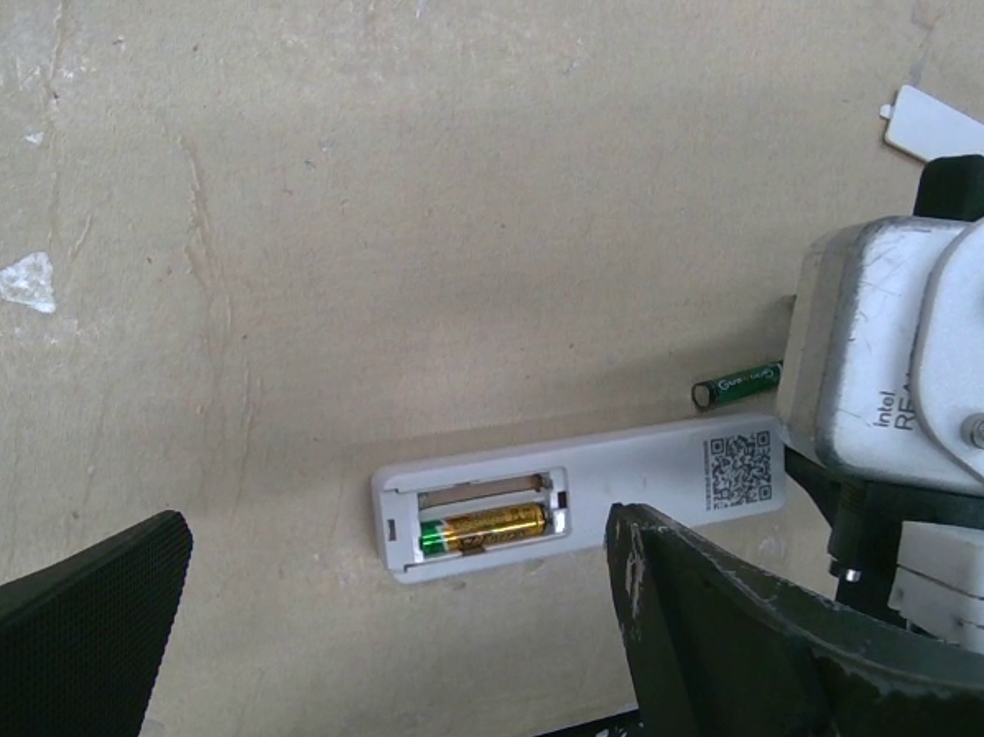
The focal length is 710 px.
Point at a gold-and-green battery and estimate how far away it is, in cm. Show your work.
Location: (464, 533)
Edge pixels: (420, 542), (546, 519)
Apparent size = √((546 - 420)² + (542 - 519)²) = 128 px
Physical size ≈ 4.2 cm
Distance from the camera = focal length × physical size / apparent size = 710 × 4.2 / 128 = 23.3 cm
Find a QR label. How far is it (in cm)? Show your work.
Location: (736, 453)
Edge pixels: (737, 434), (740, 505)
Apparent size = √((740 - 737)² + (505 - 434)²) = 71 px
Physical size ≈ 2.5 cm
Distance from the camera = focal length × physical size / apparent size = 710 × 2.5 / 71 = 25.0 cm
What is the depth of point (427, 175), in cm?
23.4
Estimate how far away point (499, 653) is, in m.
0.253
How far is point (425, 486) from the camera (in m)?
0.237
